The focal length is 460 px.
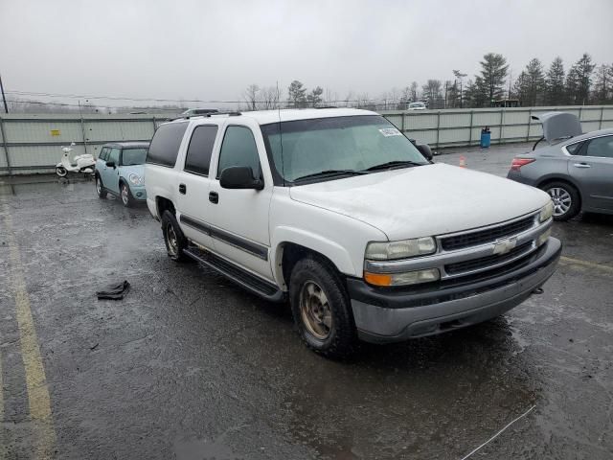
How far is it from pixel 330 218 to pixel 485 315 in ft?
4.12

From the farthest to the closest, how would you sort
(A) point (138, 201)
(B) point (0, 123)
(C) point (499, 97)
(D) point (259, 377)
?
(C) point (499, 97) → (B) point (0, 123) → (A) point (138, 201) → (D) point (259, 377)

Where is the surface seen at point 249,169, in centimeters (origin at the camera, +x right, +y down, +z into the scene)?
(-48, -52, 394)

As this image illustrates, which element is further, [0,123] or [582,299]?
[0,123]

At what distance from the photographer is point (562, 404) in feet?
9.84

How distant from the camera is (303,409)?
3.10 meters

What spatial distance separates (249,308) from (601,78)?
76.1 m

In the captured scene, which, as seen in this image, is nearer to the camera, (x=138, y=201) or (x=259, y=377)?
(x=259, y=377)

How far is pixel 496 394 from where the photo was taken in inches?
124

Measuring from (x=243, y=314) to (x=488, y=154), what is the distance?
1956 cm

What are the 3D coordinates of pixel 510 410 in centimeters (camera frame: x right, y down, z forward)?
(131, 116, 297)

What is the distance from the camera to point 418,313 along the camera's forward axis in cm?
296

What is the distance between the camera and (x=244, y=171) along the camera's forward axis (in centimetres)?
389

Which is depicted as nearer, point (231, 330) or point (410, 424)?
point (410, 424)

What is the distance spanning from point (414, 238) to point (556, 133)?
678 centimetres

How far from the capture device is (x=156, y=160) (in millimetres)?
6473

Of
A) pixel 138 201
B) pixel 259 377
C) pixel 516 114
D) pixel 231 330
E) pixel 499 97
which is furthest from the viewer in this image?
pixel 499 97

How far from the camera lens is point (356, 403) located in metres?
3.12

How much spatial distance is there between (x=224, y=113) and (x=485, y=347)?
3.56 m

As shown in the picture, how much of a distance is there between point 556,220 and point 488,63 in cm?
7101

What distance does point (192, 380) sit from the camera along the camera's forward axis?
351cm

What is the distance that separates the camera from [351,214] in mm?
3182

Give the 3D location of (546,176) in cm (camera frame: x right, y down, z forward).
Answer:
(404, -90, 781)
